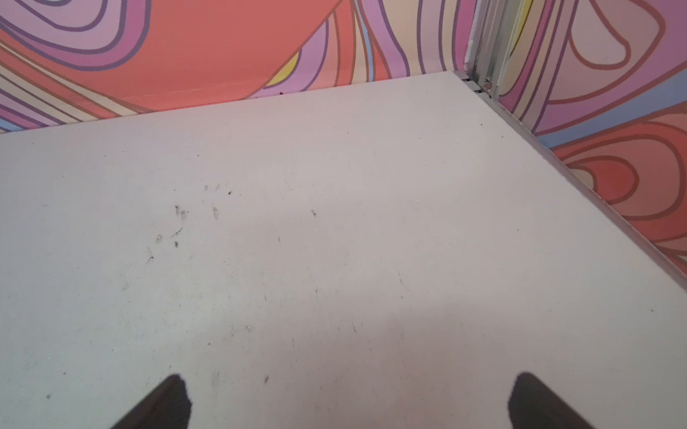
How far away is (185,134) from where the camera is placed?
340 millimetres

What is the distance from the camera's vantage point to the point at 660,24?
0.23 meters

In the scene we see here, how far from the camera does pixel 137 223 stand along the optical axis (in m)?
0.26

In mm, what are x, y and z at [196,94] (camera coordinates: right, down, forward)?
(-169, -129, 393)

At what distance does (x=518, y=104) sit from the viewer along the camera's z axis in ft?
1.22

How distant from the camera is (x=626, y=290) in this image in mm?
215

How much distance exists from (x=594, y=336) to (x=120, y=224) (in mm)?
316

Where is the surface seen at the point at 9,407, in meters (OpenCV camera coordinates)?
(-0.162, 0.087, 0.174)

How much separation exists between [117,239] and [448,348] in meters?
0.23

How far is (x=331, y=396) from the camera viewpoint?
174 mm

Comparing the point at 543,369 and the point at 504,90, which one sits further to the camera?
the point at 504,90

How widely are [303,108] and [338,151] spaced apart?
8.7 cm

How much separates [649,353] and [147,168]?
37.3cm

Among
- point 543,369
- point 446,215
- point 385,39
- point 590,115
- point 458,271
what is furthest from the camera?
point 385,39

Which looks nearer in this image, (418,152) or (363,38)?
(418,152)

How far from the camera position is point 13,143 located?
1.082ft

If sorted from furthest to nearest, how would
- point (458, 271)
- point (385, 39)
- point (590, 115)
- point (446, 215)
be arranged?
point (385, 39) > point (590, 115) > point (446, 215) > point (458, 271)

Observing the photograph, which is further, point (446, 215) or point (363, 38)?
point (363, 38)

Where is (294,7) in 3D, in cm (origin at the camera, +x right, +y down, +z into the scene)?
(-5.2, -20.6, 36.0)

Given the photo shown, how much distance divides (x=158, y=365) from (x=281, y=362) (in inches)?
2.53

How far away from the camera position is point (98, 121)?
0.35 metres

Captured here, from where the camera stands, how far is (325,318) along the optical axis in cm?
20.2

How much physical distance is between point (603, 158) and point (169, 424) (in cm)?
34.4
